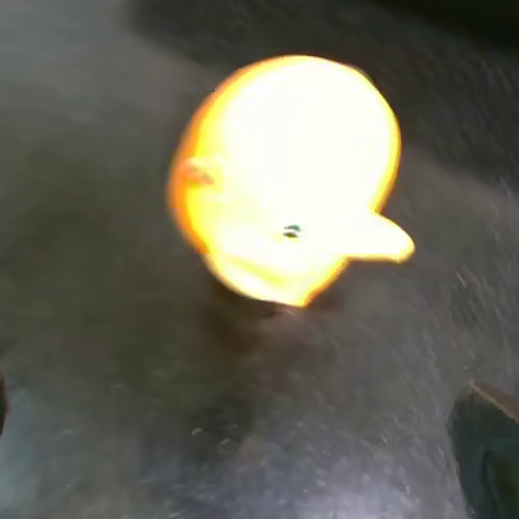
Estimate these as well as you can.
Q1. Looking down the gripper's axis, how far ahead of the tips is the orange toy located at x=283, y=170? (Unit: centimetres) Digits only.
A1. 7.0

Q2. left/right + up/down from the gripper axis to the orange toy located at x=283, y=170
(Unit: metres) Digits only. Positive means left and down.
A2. -0.019, -0.036

